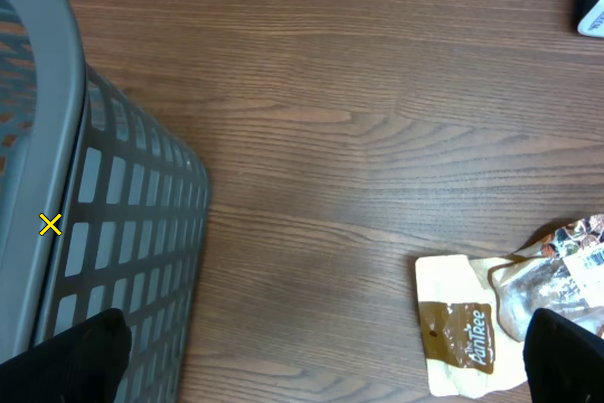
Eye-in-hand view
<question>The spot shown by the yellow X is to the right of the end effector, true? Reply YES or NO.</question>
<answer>NO</answer>
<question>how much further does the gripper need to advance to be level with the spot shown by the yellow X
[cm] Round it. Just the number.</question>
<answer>5</answer>
